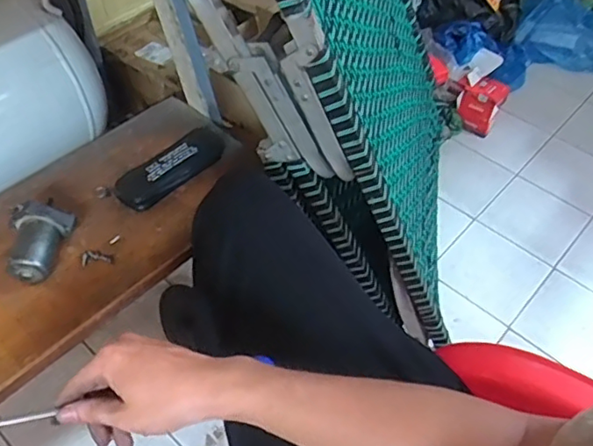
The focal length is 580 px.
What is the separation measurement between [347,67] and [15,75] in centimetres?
58.8

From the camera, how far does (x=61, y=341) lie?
2.223ft

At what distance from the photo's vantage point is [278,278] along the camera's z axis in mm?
564

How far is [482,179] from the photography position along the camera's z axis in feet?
4.543

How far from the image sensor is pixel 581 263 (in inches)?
47.84

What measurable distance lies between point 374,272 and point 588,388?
0.486 m

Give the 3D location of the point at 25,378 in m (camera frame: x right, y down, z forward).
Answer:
(-0.306, 0.176, 0.652)

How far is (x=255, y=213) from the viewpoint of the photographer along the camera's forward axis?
1.927ft

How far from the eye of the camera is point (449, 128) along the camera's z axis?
55.25 inches

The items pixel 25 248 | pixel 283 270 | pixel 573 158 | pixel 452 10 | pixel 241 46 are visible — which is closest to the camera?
pixel 283 270

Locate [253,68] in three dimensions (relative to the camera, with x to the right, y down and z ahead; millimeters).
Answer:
(-48, -172, 644)

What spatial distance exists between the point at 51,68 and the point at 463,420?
0.886 meters

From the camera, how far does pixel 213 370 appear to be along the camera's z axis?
44.4 centimetres

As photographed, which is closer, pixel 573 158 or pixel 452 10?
pixel 573 158

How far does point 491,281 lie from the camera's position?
3.959 ft

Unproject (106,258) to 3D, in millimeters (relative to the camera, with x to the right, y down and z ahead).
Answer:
(-245, 46, 745)

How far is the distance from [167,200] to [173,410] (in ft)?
1.409

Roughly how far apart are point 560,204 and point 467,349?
3.079 feet

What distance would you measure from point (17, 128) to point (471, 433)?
2.913ft

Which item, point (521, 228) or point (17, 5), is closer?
point (17, 5)

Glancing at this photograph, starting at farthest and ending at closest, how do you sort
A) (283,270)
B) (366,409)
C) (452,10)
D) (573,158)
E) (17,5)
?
(452,10) → (573,158) → (17,5) → (283,270) → (366,409)

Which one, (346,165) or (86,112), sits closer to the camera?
(346,165)

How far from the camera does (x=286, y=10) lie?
0.572m
